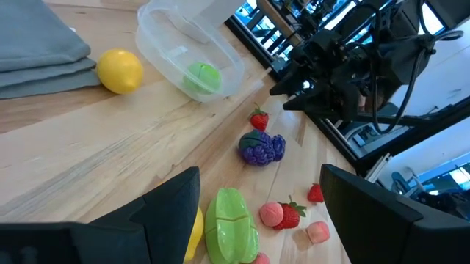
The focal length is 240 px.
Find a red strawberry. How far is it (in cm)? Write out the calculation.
Position in the image: (292, 210)
Endpoints: (278, 230), (297, 205)
Span in pixels = sqrt((297 - 278)^2 + (230 - 205)^2) = 31 px
Actual span ≈ 4.1 cm
Depth = focal length * actual span / span in pixels = 240 * 4.1 / 31 = 31.7 cm
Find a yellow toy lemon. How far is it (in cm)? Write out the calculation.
Position in the image: (120, 69)
Endpoints: (120, 49), (120, 93)
Span in pixels = 93 - 49 = 44 px
Actual span ≈ 4.4 cm
Depth = focal length * actual span / span in pixels = 240 * 4.4 / 44 = 24.0 cm
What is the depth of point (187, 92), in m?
0.334
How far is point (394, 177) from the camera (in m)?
5.223
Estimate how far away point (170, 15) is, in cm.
40.8
